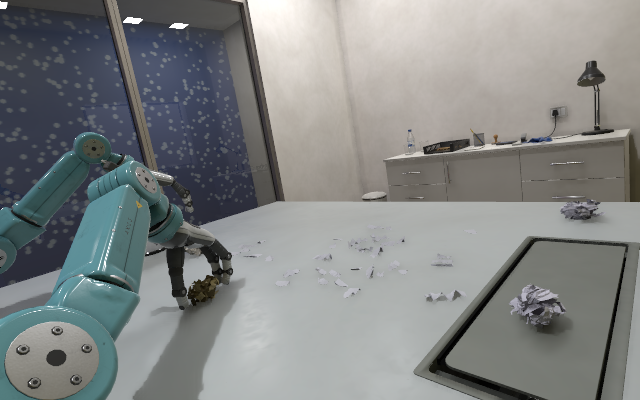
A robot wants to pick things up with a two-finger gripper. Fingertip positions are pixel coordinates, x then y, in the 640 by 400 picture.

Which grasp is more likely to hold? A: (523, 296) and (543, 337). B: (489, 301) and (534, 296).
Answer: A

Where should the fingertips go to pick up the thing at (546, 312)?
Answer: [[508, 299], [570, 326]]

